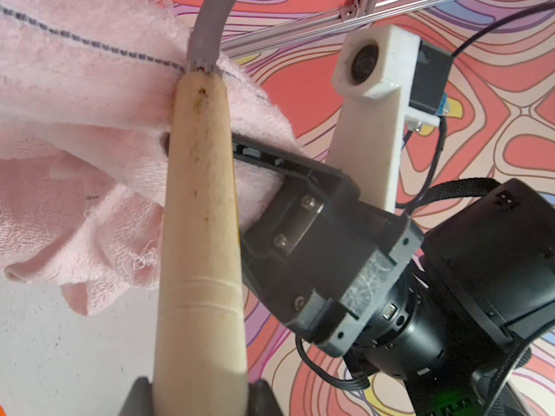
### How far does the rag @ [28, 55] lie from the point of view of this shot, in mm?
93 mm.

### Which is nearest the camera out of the surface at [14, 95] and the surface at [429, 237]?
The surface at [14, 95].

### What's the z-distance of the surface at [343, 176] from the camera, in mm?
181 mm.

### Say the depth of the surface at [21, 28]. [mm]
89 mm.

